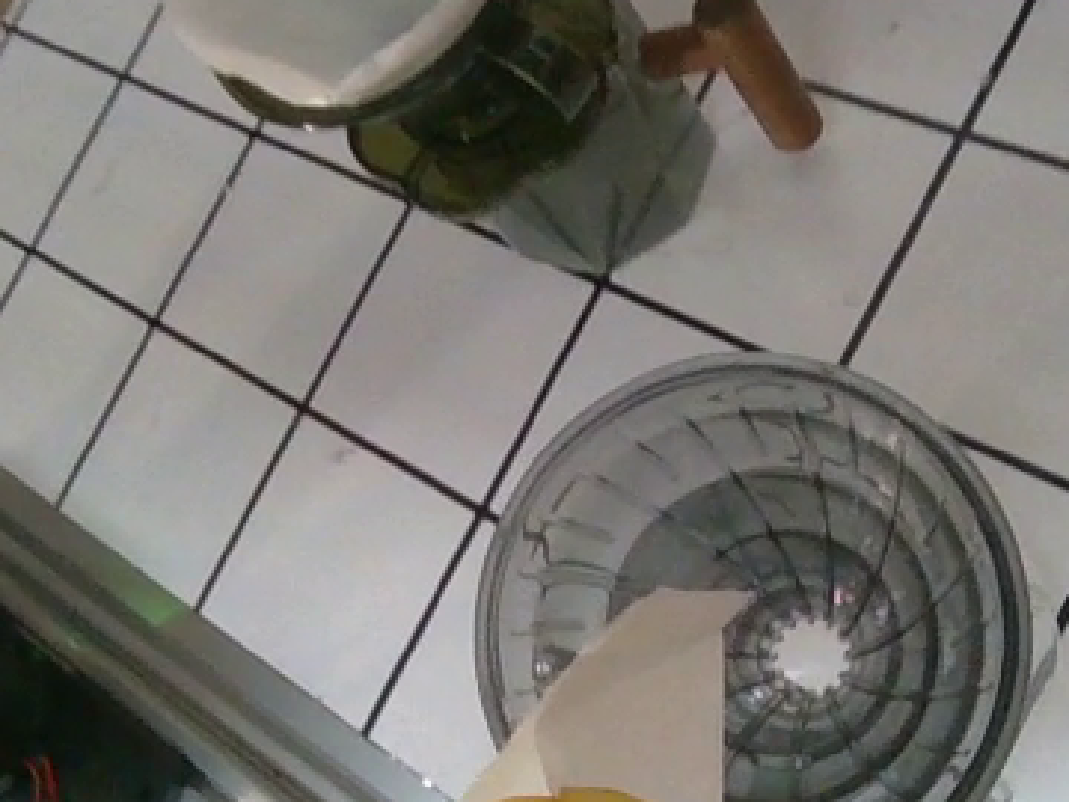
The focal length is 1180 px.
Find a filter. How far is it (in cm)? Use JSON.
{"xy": [782, 479], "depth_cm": 25.2}
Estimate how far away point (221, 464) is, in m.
0.513
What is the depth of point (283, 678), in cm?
47.4
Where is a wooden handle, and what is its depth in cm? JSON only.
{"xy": [728, 40], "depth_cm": 36.0}
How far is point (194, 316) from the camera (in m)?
0.538
